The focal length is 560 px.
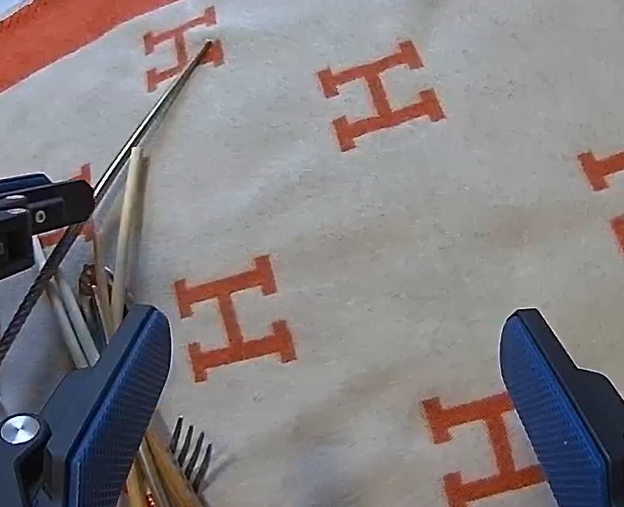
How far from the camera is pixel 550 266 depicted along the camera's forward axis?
0.189 metres

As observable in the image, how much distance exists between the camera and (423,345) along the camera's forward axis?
19.8 cm

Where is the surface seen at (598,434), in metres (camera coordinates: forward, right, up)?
(0.077, 0.044, -0.030)

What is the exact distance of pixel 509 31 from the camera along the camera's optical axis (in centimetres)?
21.7

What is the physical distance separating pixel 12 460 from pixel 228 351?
0.496ft

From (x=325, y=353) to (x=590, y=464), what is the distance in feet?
0.461

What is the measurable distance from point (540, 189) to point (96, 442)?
0.574ft

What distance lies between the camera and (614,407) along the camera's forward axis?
0.082 m

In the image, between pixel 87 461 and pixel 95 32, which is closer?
pixel 87 461

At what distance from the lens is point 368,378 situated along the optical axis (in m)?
0.201

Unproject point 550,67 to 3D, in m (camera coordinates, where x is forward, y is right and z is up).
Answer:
(0.207, 0.099, 0.075)

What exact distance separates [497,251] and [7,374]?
9.59 inches

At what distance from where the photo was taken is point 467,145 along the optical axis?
211 mm

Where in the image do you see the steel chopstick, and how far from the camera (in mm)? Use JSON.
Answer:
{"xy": [160, 108], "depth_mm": 266}

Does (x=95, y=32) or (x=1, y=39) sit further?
(x=1, y=39)

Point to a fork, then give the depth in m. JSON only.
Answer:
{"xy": [191, 455], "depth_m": 0.215}

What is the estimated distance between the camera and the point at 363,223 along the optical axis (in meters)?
0.217

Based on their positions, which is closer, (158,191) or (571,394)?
(571,394)

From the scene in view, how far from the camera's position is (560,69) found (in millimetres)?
206
